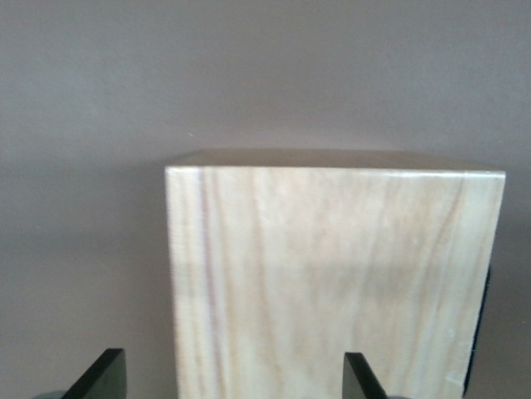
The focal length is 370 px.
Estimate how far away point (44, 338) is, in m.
0.57
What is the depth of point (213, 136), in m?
0.48
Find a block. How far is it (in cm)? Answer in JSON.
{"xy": [311, 257], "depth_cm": 29.8}
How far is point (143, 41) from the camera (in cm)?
45.0
